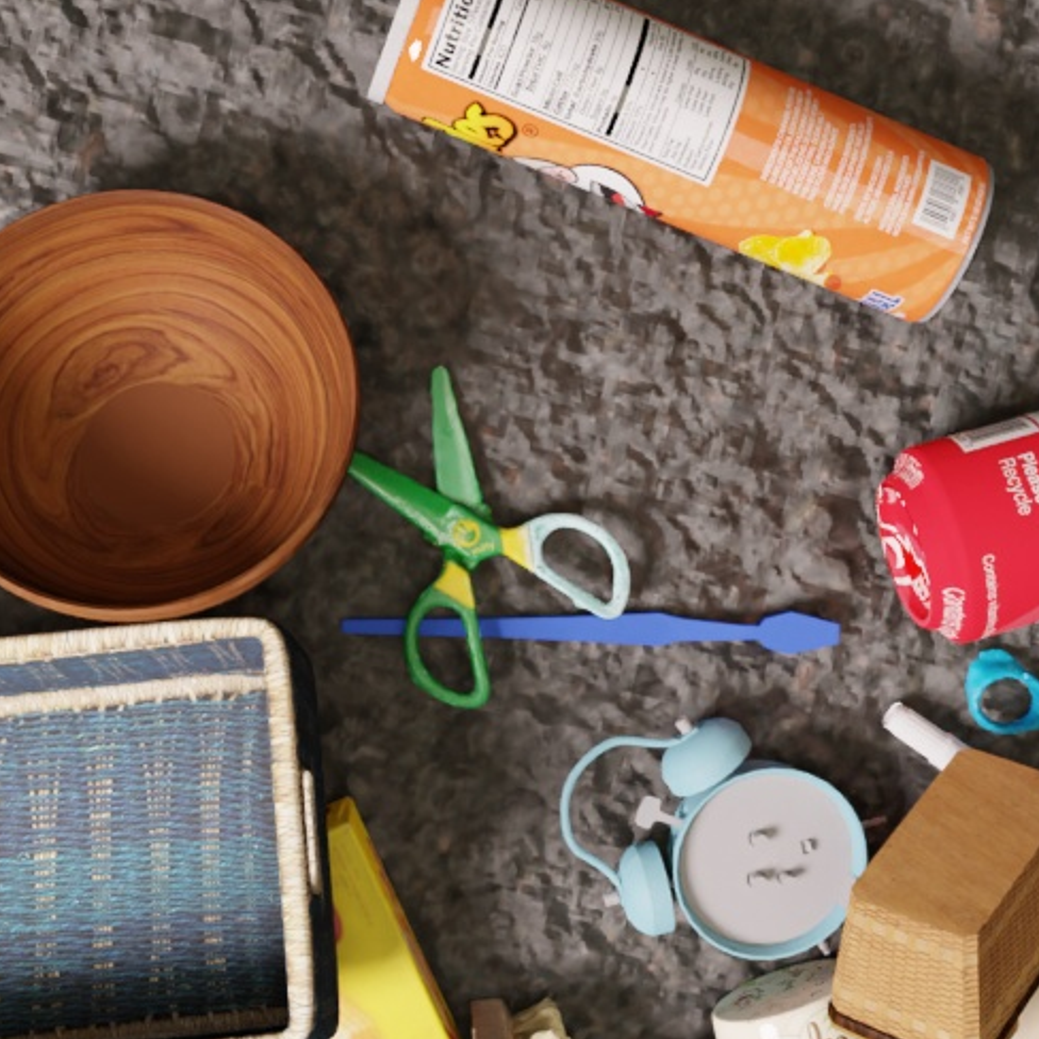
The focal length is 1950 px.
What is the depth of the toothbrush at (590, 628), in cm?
73.5
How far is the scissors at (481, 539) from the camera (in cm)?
71.6
